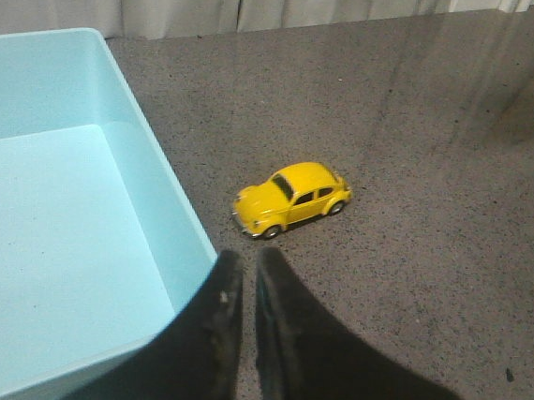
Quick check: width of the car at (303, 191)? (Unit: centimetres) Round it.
Just about 5 cm.
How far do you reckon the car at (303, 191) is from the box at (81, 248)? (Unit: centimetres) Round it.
Approximately 18 cm.
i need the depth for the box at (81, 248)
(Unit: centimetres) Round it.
Depth: 36 cm.
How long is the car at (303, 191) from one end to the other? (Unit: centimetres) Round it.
10 cm end to end.
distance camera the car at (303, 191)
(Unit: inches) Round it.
15 in, roughly.
